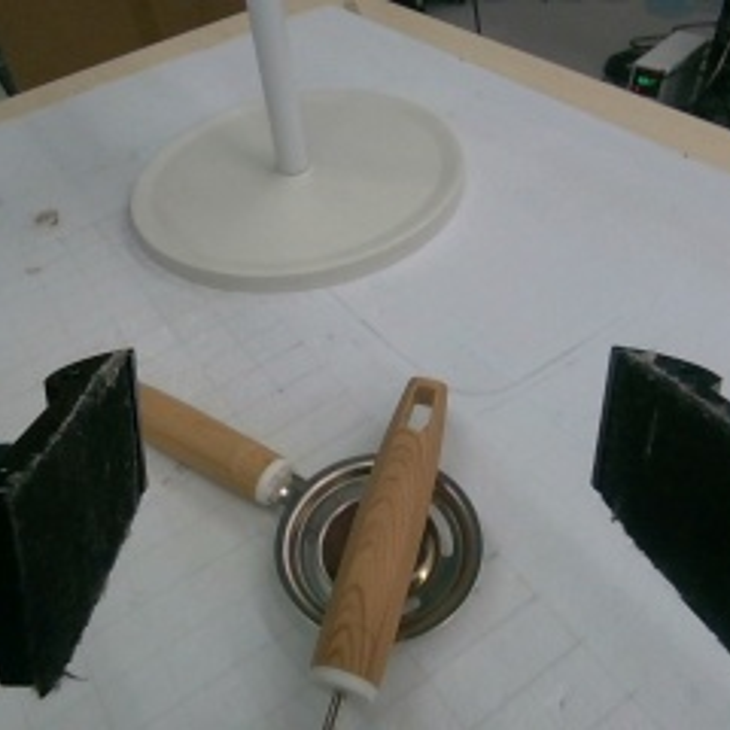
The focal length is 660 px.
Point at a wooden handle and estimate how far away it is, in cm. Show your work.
Position in the image: (369, 591)
Endpoints: (354, 526), (418, 545)
Span in pixels = sqrt((418 - 354)^2 + (545 - 526)^2) = 67 px
True span ≈ 2.1 cm
Depth = focal length * true span / span in pixels = 660 * 2.1 / 67 = 20.7 cm
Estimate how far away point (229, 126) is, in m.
0.465
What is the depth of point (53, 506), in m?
0.073
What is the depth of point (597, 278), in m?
0.323
